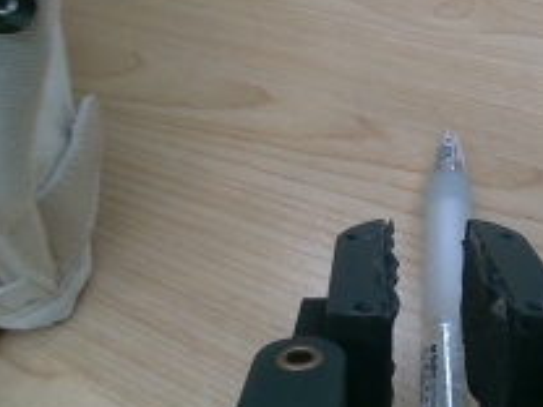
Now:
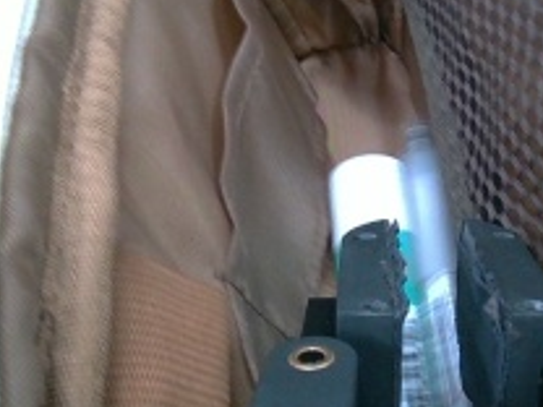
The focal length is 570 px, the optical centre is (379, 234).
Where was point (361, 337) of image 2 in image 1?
on the gripper
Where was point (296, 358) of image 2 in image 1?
on the gripper
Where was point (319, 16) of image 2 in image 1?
out of view
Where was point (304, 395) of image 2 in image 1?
on the gripper
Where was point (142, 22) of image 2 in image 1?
out of view
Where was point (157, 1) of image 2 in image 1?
out of view
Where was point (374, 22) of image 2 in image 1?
out of view
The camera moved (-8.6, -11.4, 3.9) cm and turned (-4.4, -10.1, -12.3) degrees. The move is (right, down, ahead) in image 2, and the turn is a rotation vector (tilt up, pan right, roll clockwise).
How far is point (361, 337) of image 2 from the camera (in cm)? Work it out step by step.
In image 1: it moves with the camera, so can't triangulate
Estimated depth ~ 7.3 cm
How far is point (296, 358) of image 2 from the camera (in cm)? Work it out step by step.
In image 1: it moves with the camera, so can't triangulate
Estimated depth ~ 6.8 cm
